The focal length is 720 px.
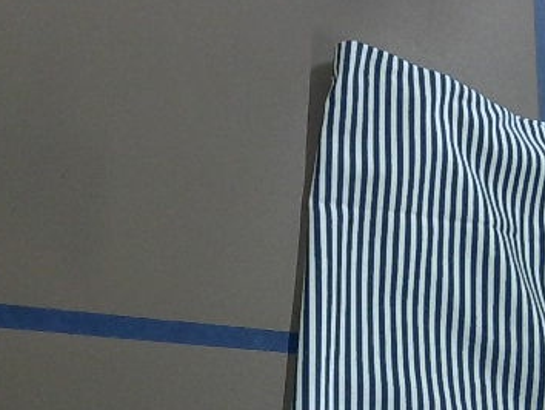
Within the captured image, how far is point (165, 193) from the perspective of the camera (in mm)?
348

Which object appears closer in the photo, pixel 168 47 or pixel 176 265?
pixel 176 265

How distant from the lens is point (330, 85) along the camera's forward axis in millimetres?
388

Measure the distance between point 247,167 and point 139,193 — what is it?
55mm

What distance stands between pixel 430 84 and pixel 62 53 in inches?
7.64

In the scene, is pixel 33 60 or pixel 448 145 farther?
pixel 448 145

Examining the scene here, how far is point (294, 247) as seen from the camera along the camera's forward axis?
0.358 metres

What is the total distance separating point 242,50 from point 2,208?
14.3 centimetres

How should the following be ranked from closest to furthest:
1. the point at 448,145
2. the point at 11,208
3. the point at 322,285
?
the point at 11,208
the point at 322,285
the point at 448,145

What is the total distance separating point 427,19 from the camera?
0.415m

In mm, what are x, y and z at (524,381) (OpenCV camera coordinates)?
(129, 91, 363)

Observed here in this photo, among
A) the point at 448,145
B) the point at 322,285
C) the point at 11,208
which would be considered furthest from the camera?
the point at 448,145

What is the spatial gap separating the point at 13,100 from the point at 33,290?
0.293 ft

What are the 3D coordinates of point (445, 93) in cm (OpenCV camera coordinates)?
(9.7, -6.3, 39.5)

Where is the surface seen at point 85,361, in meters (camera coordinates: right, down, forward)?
(-0.081, 0.068, 0.320)

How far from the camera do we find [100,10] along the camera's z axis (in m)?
0.364

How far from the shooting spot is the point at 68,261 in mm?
329

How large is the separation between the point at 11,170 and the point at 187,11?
0.394 ft

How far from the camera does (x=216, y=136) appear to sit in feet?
1.190

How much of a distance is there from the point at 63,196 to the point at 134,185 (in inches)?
1.26

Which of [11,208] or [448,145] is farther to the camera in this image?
[448,145]

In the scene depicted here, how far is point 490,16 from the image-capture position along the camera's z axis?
16.84 inches

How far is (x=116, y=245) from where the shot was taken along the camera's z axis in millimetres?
336
